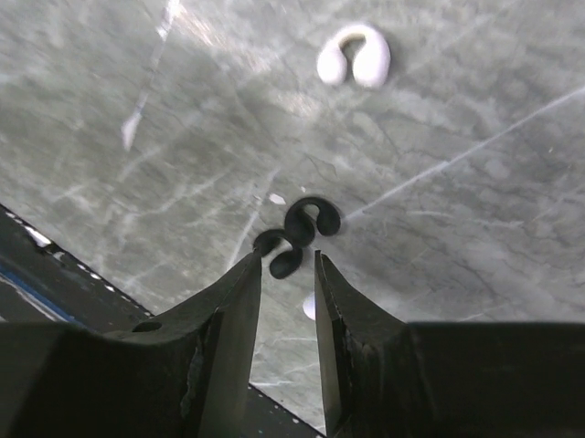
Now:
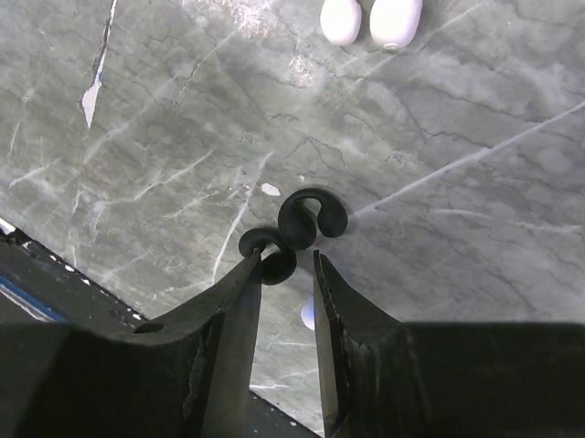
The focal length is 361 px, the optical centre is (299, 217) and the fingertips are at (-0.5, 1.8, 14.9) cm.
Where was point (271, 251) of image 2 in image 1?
[278, 252]
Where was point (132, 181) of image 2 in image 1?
[160, 195]
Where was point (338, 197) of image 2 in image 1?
[333, 204]
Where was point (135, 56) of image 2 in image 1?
[171, 93]
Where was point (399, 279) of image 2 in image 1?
[385, 273]
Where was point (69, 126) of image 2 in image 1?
[110, 150]
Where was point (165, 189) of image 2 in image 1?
[188, 201]
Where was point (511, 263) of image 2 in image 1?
[474, 254]
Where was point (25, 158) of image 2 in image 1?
[67, 178]
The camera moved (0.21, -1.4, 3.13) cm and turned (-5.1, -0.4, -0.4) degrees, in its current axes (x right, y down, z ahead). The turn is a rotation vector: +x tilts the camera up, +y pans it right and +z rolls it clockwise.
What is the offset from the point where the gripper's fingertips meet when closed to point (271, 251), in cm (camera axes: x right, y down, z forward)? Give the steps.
Same point in image 1: (278, 252)
Lens distortion: small
Corrected for the turn = (278, 252) rotated by (5.1, 0.4, 0.4) degrees = (280, 220)
Disparity in y = 220 - 251 = -31 px
Pixels from centre = 220 - 217 = 3 px
Depth = (focal length * move down - pixels from centre * move ahead) / disparity = (361 * (-1.4) - 3 * 3.13) / (-31) = (-505.4 - 9.39) / (-31) = -514.79 / (-31) = 16.6 cm
Right of the camera = (x - centre x) * depth / focal length = (271 - 299) * 16.6 / 361 = -1.3 cm
Down from the camera = (y - centre y) * depth / focal length = (251 - 217) * 16.6 / 361 = 1.6 cm
Offset = (right, down, depth) - fingertips = (-1.3, 1.6, 16.6) - (-0.5, 1.8, 14.9) = (-0.8, -0.2, 1.7) cm
Between the fingers? maybe
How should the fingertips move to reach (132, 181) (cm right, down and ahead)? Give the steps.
Same point in image 1: (160, 195)
Lens distortion: small
Corrected for the turn = (160, 195) rotated by (5.1, 0.4, 0.4) degrees = (162, 162)
Disparity in x = 162 - 132 = 30 px
Pixels from centre = 162 - 299 = -137 px
Depth = (focal length * move right - pixels from centre * move ahead) / disparity = (361 * 0.21 - (-137) * 3.13) / 30 = (75.81 - (-428.81)) / 30 = 504.62 / 30 = 16.8 cm
Right of the camera = (x - centre x) * depth / focal length = (132 - 299) * 16.8 / 361 = -7.8 cm
Down from the camera = (y - centre y) * depth / focal length = (181 - 217) * 16.8 / 361 = -1.7 cm
Offset = (right, down, depth) - fingertips = (-7.8, -1.7, 16.8) - (-0.5, 1.8, 14.9) = (-7.3, -3.5, 1.9) cm
Between the fingers? no
